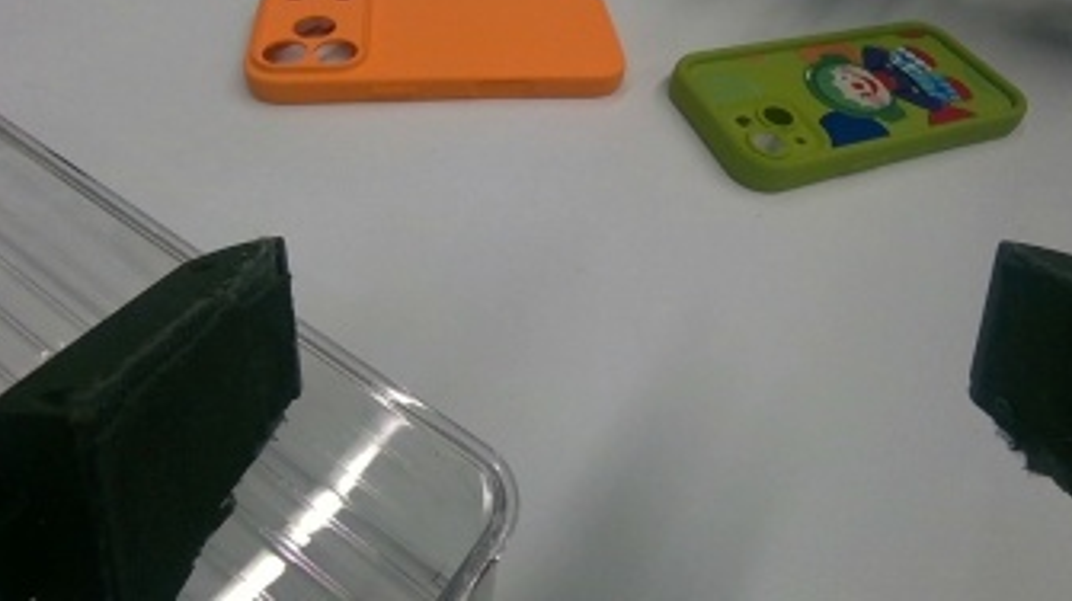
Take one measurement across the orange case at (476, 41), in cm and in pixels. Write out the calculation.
Physical span ≈ 15.1 cm
Edges: (248, 41), (619, 41)
Span in pixels = 619 − 248 = 371 px
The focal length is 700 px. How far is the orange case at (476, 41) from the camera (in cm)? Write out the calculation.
Distance = focal length × physical span / span in pixels = 700 × 15.1 / 371 = 28.5 cm
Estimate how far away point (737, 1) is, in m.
0.361
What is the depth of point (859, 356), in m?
0.219
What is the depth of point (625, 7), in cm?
34.4
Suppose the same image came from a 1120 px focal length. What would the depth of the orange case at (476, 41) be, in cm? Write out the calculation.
Distance = focal length × physical span / span in pixels = 1120 × 15.1 / 371 = 45.6 cm
